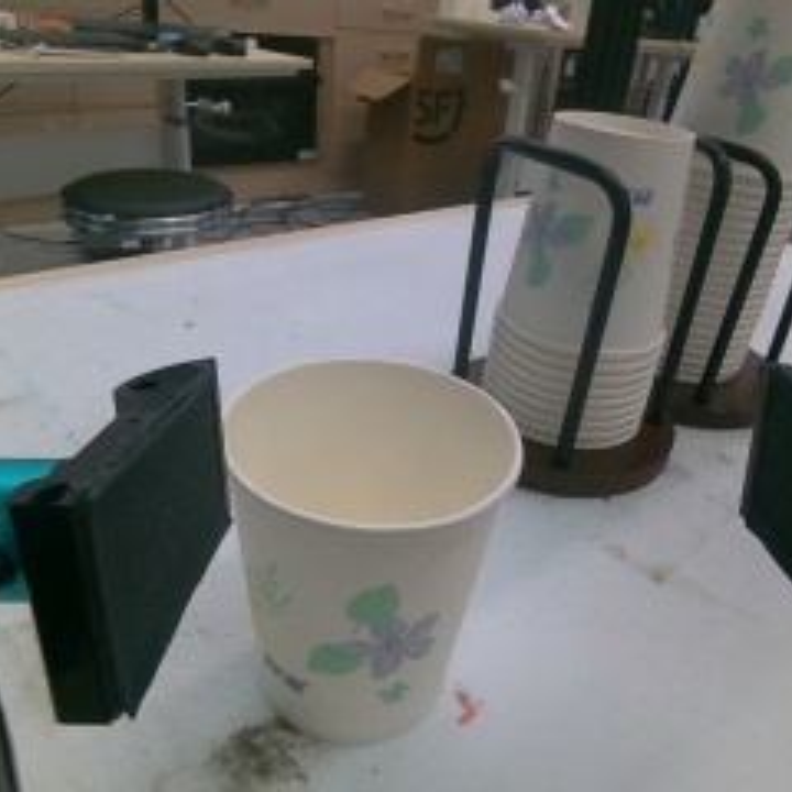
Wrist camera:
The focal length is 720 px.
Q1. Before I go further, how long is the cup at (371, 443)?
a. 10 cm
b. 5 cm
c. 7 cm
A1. a

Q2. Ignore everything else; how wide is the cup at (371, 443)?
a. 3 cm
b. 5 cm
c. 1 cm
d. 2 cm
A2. b

